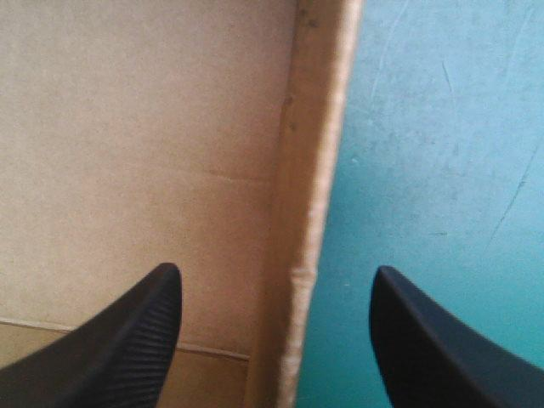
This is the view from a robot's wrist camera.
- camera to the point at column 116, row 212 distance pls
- 18.1 centimetres
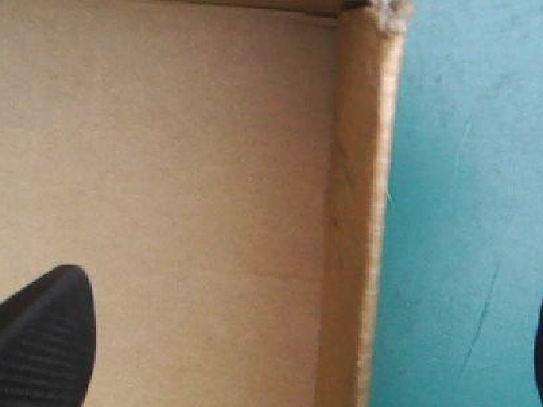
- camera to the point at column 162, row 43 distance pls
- 22.7 centimetres
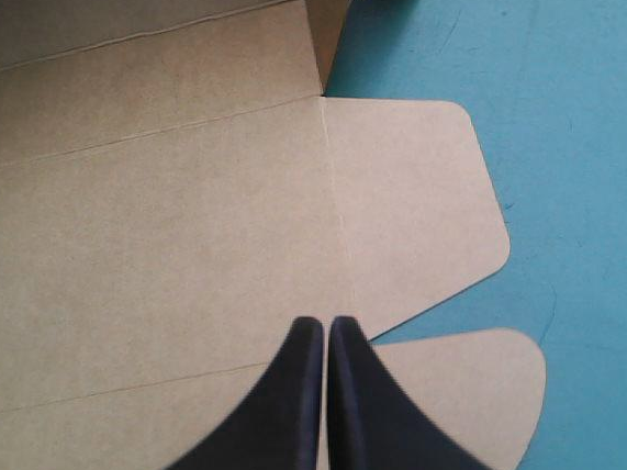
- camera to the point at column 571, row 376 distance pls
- 29.5 centimetres
